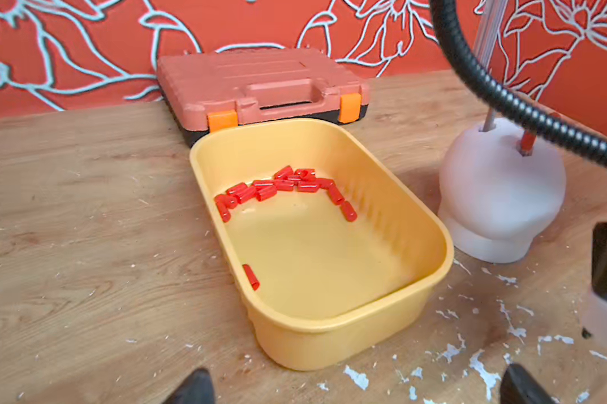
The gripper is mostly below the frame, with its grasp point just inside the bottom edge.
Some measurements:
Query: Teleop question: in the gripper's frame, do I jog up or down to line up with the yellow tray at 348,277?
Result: down
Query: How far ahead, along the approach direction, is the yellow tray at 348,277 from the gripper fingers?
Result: roughly 19.8 centimeters
